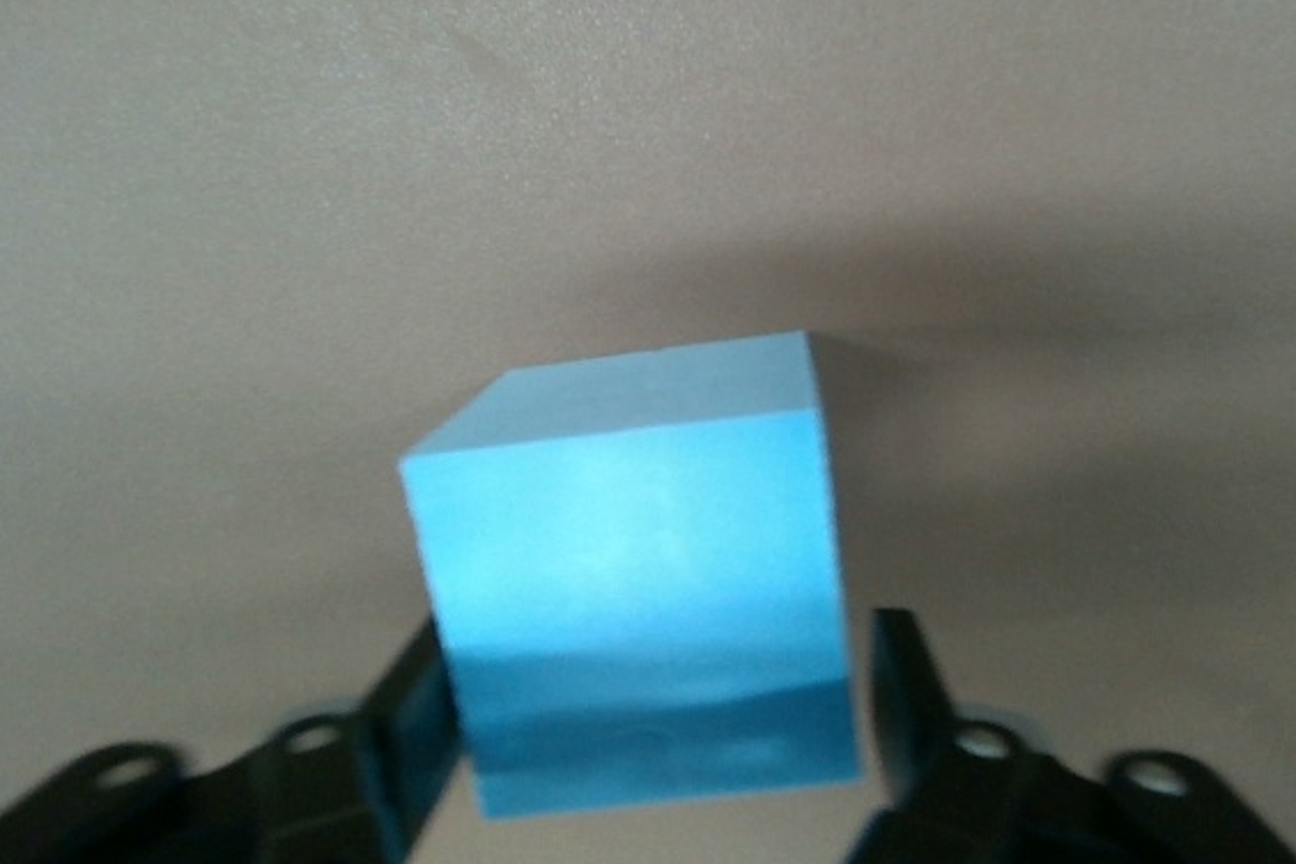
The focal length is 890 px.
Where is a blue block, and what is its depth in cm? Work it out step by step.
Position in the image: (626, 511)
Edge pixels: (436, 605), (837, 554)
Size in pixels = √((837 - 436)² + (605 - 554)²) = 404 px
Physical size ≈ 5.6 cm
Depth = focal length · physical size / size in pixels = 890 · 5.6 / 404 = 12.3 cm
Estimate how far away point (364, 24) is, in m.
0.173
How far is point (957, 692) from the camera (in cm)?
19.2
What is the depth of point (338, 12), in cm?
17.3
